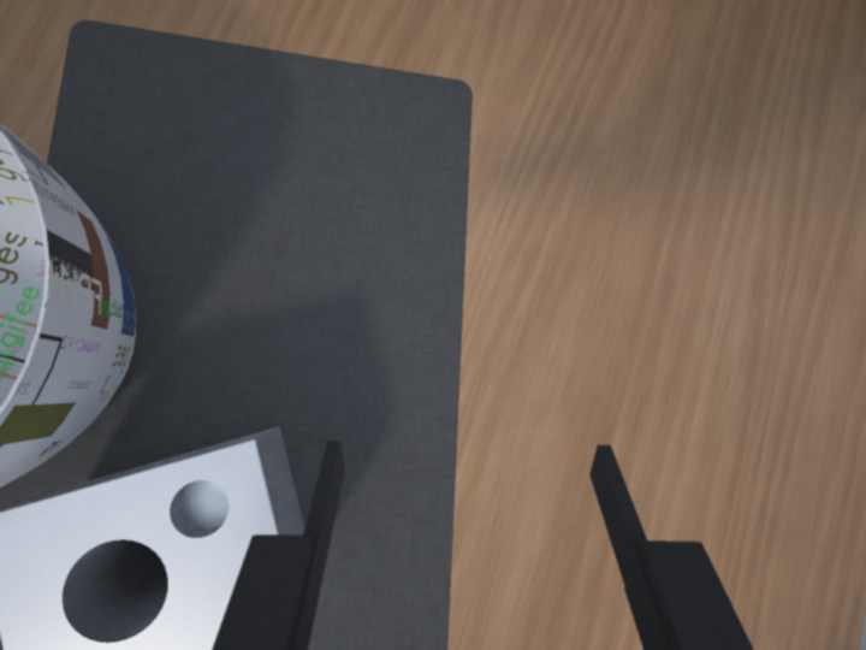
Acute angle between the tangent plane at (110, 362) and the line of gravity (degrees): 8 deg
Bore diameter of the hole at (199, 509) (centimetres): 2cm
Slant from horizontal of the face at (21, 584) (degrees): 0 deg
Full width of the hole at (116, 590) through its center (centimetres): 4cm
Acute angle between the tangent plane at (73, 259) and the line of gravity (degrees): 1 deg
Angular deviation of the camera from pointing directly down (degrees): 13 deg
